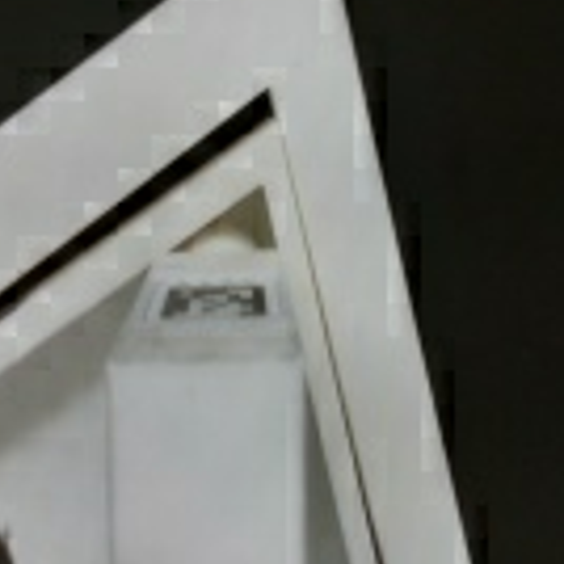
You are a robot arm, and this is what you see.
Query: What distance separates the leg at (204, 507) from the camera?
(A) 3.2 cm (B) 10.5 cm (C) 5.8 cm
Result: B
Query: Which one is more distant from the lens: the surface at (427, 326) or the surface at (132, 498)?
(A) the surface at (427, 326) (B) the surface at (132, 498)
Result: A
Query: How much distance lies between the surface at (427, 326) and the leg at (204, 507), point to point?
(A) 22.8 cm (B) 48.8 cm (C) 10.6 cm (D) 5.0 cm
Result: C
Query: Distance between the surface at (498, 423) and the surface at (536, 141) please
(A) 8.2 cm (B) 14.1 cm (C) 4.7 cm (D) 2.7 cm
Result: C
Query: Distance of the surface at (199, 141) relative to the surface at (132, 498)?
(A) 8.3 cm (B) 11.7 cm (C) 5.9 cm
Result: A
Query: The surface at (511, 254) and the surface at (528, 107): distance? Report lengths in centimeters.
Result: 2.4 cm
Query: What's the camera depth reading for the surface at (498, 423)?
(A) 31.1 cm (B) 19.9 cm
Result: B
